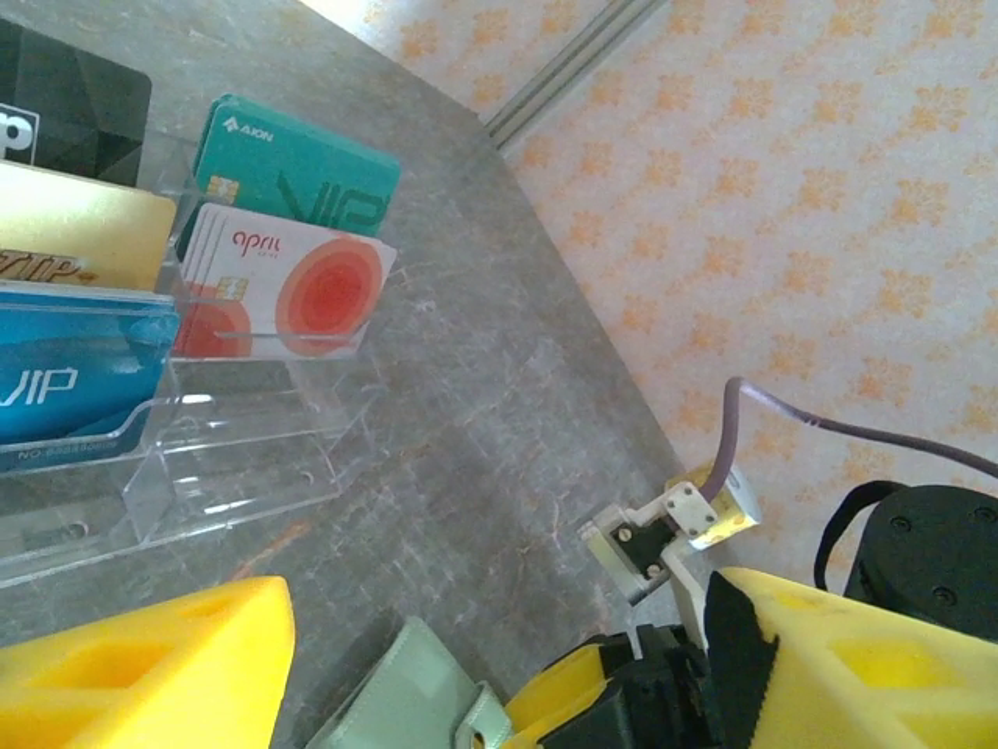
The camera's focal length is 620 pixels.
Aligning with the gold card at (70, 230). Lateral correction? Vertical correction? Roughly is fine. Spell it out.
left one hundred seventeen millimetres; up thirty-six millimetres
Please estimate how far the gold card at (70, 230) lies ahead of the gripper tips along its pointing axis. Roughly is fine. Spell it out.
ninety-six millimetres
